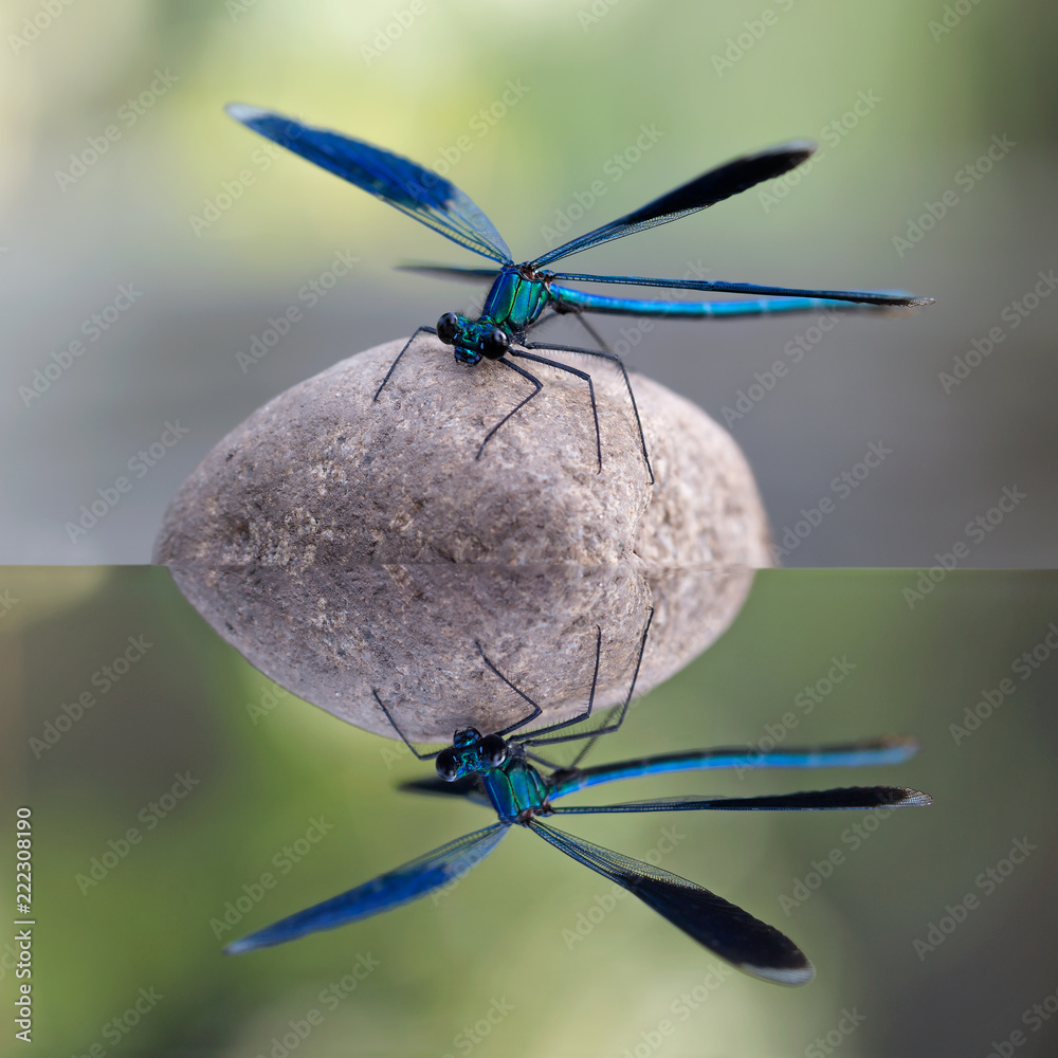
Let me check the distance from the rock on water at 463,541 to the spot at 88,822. Straight line: 3.5 centimeters.
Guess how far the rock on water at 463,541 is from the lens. It's 11.9 centimeters away.
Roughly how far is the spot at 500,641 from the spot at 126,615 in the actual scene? approx 3.3 centimeters
